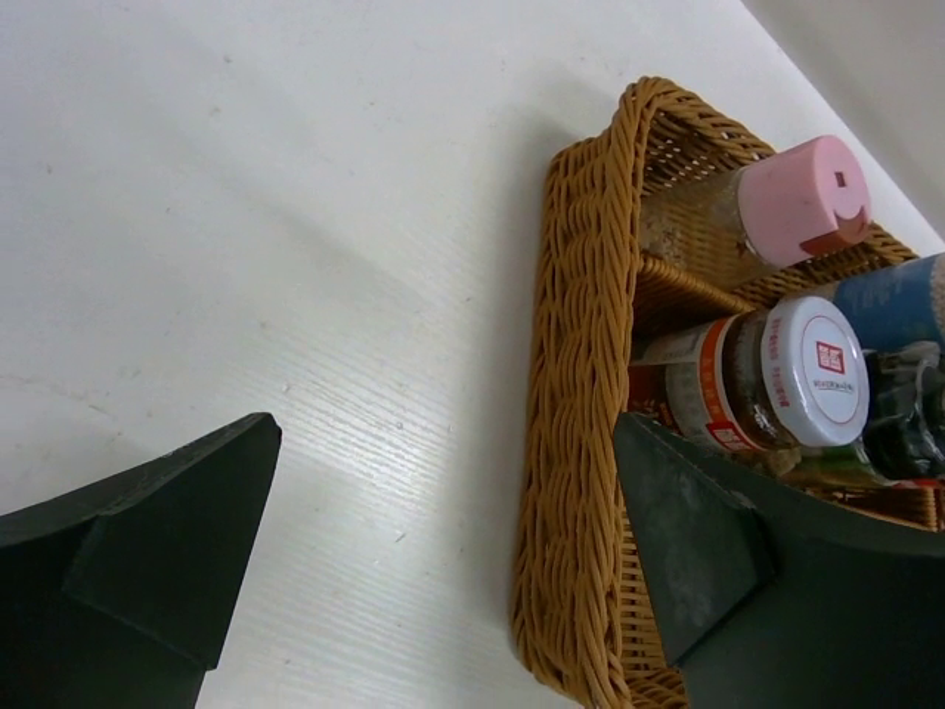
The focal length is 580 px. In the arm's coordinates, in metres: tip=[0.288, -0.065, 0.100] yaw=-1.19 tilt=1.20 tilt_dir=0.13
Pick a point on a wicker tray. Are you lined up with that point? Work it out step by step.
Wicker tray: pixel (582, 616)
Spot straight below the gripper: (326, 454)
Error right in the picture ≈ 0.077 m
Error up in the picture ≈ -0.059 m
Picture right, in the arm's axes = (cos(yaw), sin(yaw)) = (cos(-1.19), sin(-1.19)) = (0.372, -0.928)
Picture up, in the arm's axes = (-sin(yaw), cos(yaw)) = (0.928, 0.372)
Move = error right * picture right + error up * picture up = 0.077 * (0.372, -0.928) + (-0.059) * (0.928, 0.372) = (-0.026, -0.093) m
New position = tip + move = (0.288, -0.065) + (-0.026, -0.093) = (0.262, -0.158) m
Length of the move = sqrt((-0.026)^2 + (-0.093)^2) = 0.097 m
Lined up (within 0.02 m)? 0.097 >= 0.02, so no
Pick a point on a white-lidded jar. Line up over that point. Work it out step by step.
White-lidded jar: pixel (775, 380)
Spot straight below the gripper: (326, 454)
Error right in the picture ≈ 0.143 m
Error up in the picture ≈ 0.026 m
Picture right, in the arm's axes = (cos(yaw), sin(yaw)) = (cos(-1.19), sin(-1.19)) = (0.372, -0.928)
Picture up, in the arm's axes = (-sin(yaw), cos(yaw)) = (0.928, 0.372)
Move = error right * picture right + error up * picture up = 0.143 * (0.372, -0.928) + 0.026 * (0.928, 0.372) = (0.077, -0.123) m
New position = tip + move = (0.288, -0.065) + (0.077, -0.123) = (0.365, -0.188) m
Length of the move = sqrt(0.077^2 + (-0.123)^2) = 0.145 m
Already lined up (within 0.02 m)? 0.145 >= 0.02, so no
